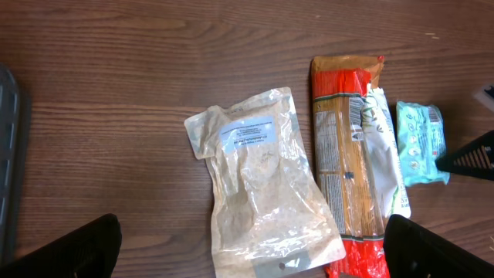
In the picture, would the black barcode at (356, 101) be moved right or left to get to the pale blue label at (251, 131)?
left
If the robot picked up the bag at (276, 239), which horizontal direction would it need to carry it to reach the black barcode?
right
Does the pale blue label measure more than 8 cm in width? Answer yes or no.
no
To drag the bag at (276, 239) across to the black barcode, does it go up or down in the image?
up
Which direction on screen, down or up, brings the bag at (276, 239) to the pale blue label?
up
